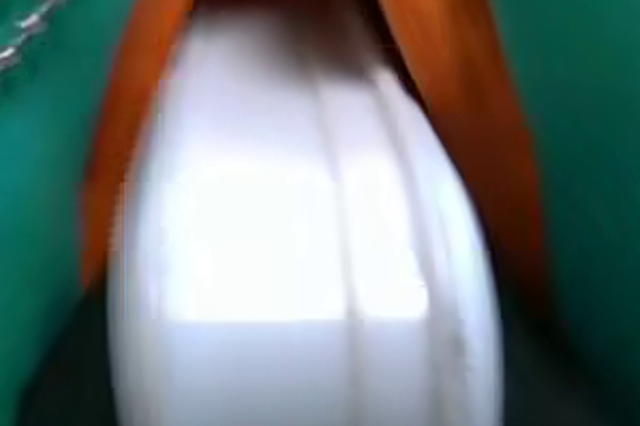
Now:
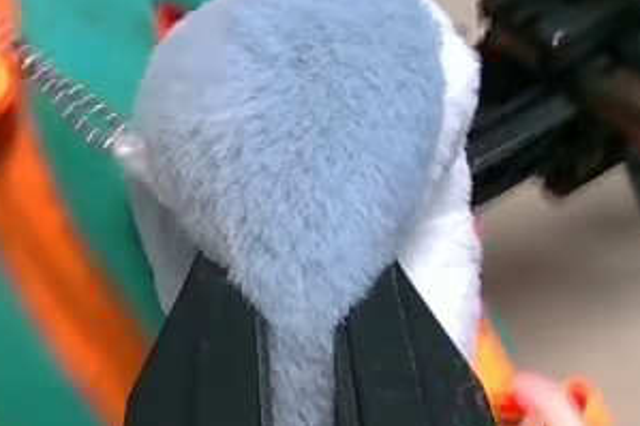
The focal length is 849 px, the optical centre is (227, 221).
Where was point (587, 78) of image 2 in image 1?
out of view
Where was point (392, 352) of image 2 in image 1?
on the gripper
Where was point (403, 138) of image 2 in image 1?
moved
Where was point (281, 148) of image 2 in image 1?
moved
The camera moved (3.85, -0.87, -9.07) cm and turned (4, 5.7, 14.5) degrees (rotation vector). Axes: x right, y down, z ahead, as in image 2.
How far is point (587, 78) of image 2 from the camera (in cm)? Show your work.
In image 1: out of view, so can't triangulate
Estimated depth ≈ 25.2 cm
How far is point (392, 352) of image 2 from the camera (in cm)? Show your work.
In image 1: it moves with the camera, so can't triangulate
Estimated depth ≈ 9.6 cm
